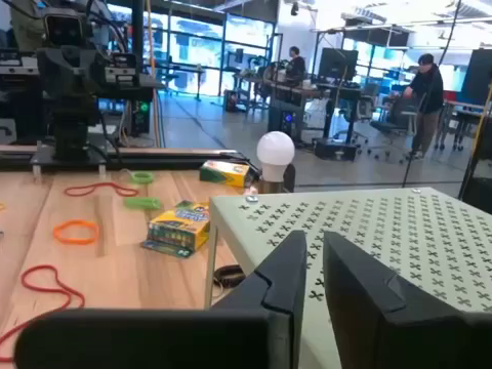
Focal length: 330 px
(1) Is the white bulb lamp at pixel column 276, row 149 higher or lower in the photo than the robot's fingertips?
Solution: In the photo, the white bulb lamp at pixel column 276, row 149 appears higher than the robot's fingertips.
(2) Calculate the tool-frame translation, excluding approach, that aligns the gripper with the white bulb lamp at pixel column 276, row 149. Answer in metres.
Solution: It's 0.029 m to the left and 0.067 m down in the gripper's frame.
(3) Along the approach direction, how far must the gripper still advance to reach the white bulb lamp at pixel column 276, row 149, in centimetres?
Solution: About 39.3 cm along the axis.
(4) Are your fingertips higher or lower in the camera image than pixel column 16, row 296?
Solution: The fingertips are higher in the camera image.
